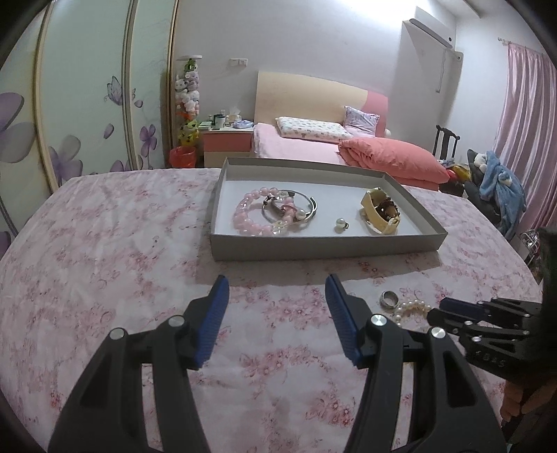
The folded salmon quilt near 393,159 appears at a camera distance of 107.7 centimeters.
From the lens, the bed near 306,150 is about 145.6 centimeters away.
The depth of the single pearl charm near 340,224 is 27.4 centimeters.
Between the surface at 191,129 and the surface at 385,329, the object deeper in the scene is the surface at 191,129.
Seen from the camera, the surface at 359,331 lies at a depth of 7.1 centimeters.
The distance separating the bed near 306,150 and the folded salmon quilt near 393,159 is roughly 62.4 centimeters.
